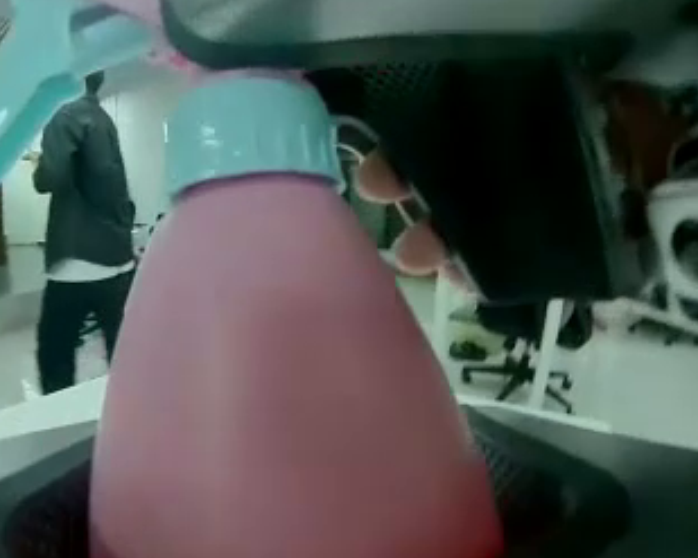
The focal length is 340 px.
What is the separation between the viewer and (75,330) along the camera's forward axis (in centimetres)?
103.4

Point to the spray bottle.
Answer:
(292, 439)

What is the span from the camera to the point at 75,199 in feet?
2.942

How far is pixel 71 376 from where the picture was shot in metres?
1.051

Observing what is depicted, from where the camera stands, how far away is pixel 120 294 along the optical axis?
112.5 centimetres

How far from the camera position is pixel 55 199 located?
2.880 feet

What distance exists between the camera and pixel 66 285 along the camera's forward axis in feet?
3.162

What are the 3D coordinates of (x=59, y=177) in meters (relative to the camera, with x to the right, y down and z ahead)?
(-0.915, -0.316, 0.821)

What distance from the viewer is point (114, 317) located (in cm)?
112.9

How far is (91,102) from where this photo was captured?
88.3cm

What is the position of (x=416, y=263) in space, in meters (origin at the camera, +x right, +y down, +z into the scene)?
(0.022, -0.005, 0.113)
